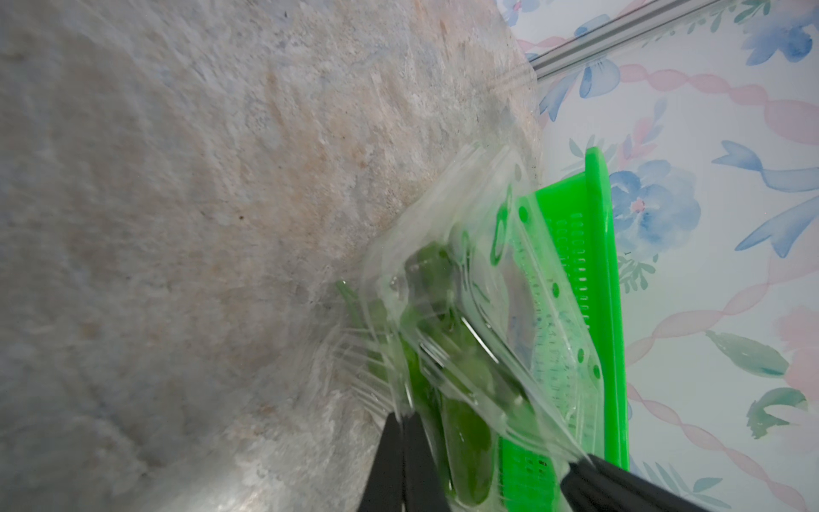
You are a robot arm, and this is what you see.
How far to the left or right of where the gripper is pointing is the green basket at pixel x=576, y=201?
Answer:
Right by 15.0cm.
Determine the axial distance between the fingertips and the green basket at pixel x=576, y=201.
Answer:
18.1cm.
